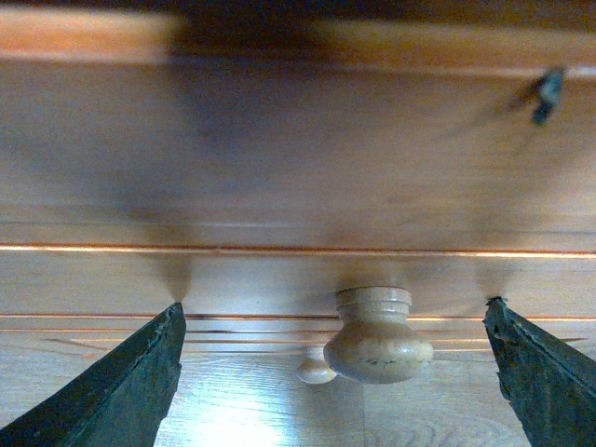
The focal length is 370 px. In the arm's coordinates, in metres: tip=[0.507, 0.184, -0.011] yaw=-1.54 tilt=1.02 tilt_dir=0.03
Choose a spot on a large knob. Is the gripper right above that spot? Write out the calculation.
Large knob: pixel (377, 336)
Going straight down, the gripper lands at: (327, 311)
Error right in the picture ≈ 0.009 m
Error up in the picture ≈ -0.010 m
Picture right, in the arm's axes = (cos(yaw), sin(yaw)) = (cos(-1.54), sin(-1.54)) = (0.031, -1.000)
Picture up, in the arm's axes = (-sin(yaw), cos(yaw)) = (1.000, 0.031)
Move = error right × picture right + error up × picture up = 0.009 × (0.031, -1.000) + (-0.010) × (1.000, 0.031) = (-0.010, -0.009) m
Target = tip + move = (0.507, 0.184) + (-0.010, -0.009) = (0.497, 0.175) m
Length of the move = √((-0.010)² + (-0.009)²) = 0.013 m
Lined up (within 0.02 m)? 0.013 < 0.02, so yes
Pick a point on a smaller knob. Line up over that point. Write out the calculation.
Smaller knob: pixel (316, 372)
Going straight down, the gripper lands at: (327, 311)
Error right in the picture ≈ 0.005 m (measured in the arm's xy plane; from this camera angle, the point appears left of the landing spot)
Error up in the picture ≈ 0.002 m
Picture right, in the arm's axes = (cos(yaw), sin(yaw)) = (cos(-1.54), sin(-1.54)) = (0.031, -1.000)
Picture up, in the arm's axes = (-sin(yaw), cos(yaw)) = (1.000, 0.031)
Move = error right × picture right + error up × picture up = 0.005 × (0.031, -1.000) + 0.002 × (1.000, 0.031) = (0.002, -0.005) m
Target = tip + move = (0.507, 0.184) + (0.002, -0.005) = (0.509, 0.179) m
Length of the move = √(0.002² + (-0.005)²) = 0.005 m
Lined up already (within 0.02 m)? 0.005 < 0.02, so yes
